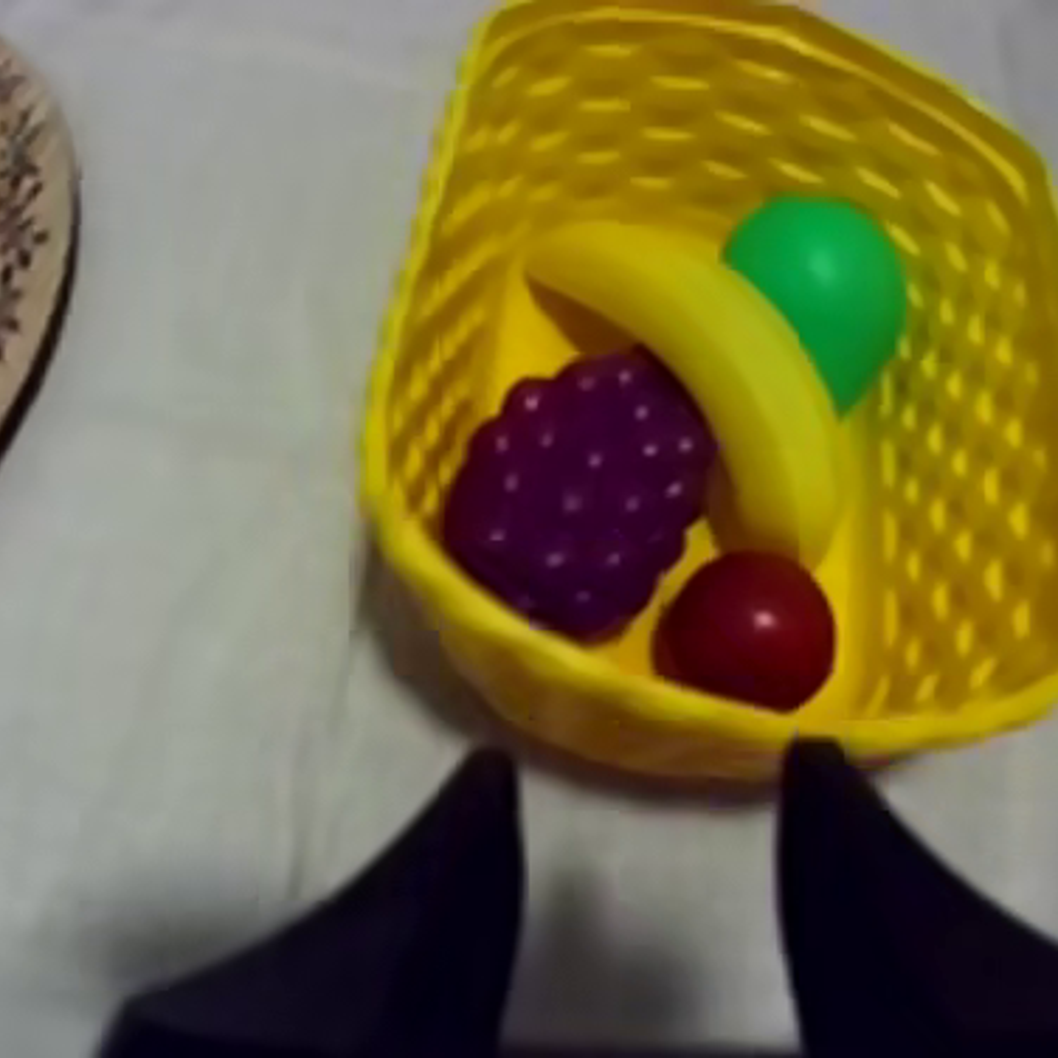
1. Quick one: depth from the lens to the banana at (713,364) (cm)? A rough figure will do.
approx. 31 centimetres
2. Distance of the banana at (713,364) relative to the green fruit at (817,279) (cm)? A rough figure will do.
approx. 5 centimetres
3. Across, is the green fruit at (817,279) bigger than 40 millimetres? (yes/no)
yes
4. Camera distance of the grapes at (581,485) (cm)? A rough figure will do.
approx. 29 centimetres
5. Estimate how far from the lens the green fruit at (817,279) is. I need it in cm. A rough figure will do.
approx. 32 centimetres
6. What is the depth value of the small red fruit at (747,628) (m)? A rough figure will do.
approx. 0.29 metres
